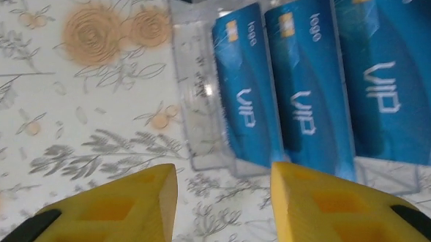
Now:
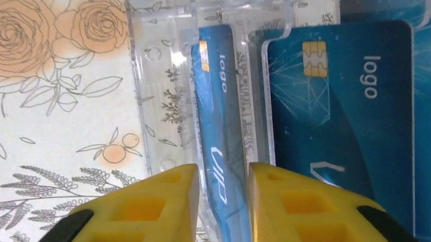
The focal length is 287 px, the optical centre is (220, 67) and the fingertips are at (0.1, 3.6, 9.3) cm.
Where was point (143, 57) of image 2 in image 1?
[180, 48]
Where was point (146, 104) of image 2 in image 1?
[183, 83]
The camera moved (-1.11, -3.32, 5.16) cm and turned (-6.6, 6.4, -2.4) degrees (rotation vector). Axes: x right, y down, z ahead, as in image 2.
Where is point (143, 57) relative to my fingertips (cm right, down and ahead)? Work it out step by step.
Match in image 1: (180, 48)
Lens distortion: small
Without the rotation = (180, 48) rotated by (6.6, -6.4, 2.4) degrees = (147, 11)
Disparity in y = 11 - 57 = -46 px
Pixels from centre = 11 - 67 = -56 px
Depth = (focal length * move down - pixels from centre * move ahead) / disparity = (287 * (-3.32) - (-56) * 5.16) / (-46) = (-952.84 - (-288.96)) / (-46) = -663.88 / (-46) = 14.4 cm
Right of the camera = (x - centre x) * depth / focal length = (143 - 220) * 14.4 / 287 = -3.9 cm
Down from the camera = (y - centre y) * depth / focal length = (57 - 67) * 14.4 / 287 = -0.5 cm
Offset = (right, down, depth) - fingertips = (-3.9, -0.5, 14.4) - (0.1, 3.6, 9.3) = (-4.0, -4.1, 5.1) cm
Would closing now pinch that exact spot? no
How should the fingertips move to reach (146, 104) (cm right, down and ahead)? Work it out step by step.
Match in image 1: (183, 83)
Lens distortion: small
Without the rotation = (183, 83) rotated by (6.6, -6.4, 2.4) degrees = (150, 48)
Disparity in y = 48 - 104 = -56 px
Pixels from centre = 48 - 67 = -19 px
Depth = (focal length * move down - pixels from centre * move ahead) / disparity = (287 * (-3.32) - (-19) * 5.16) / (-56) = (-952.84 - (-98.04)) / (-56) = -854.8 / (-56) = 15.3 cm
Right of the camera = (x - centre x) * depth / focal length = (146 - 220) * 15.3 / 287 = -3.9 cm
Down from the camera = (y - centre y) * depth / focal length = (104 - 67) * 15.3 / 287 = 2.0 cm
Offset = (right, down, depth) - fingertips = (-3.9, 2.0, 15.3) - (0.1, 3.6, 9.3) = (-4.0, -1.6, 6.0) cm
Would closing now pinch that exact spot? no
